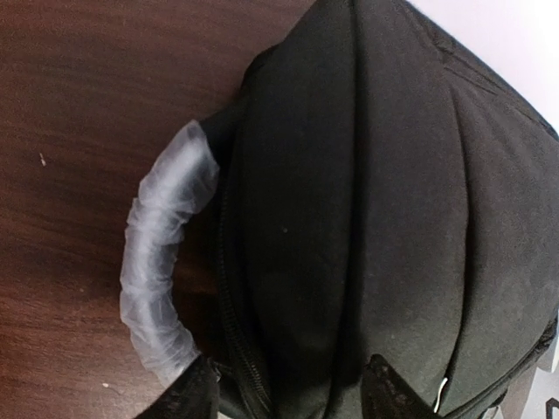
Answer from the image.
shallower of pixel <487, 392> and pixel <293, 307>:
Pixel <293, 307>.
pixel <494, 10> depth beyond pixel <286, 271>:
9 cm.
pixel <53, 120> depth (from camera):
10 cm.
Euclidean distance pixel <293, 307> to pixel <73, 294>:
10 cm.
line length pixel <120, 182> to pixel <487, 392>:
31 cm.
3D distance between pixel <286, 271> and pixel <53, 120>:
13 cm.
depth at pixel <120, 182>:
12 cm.
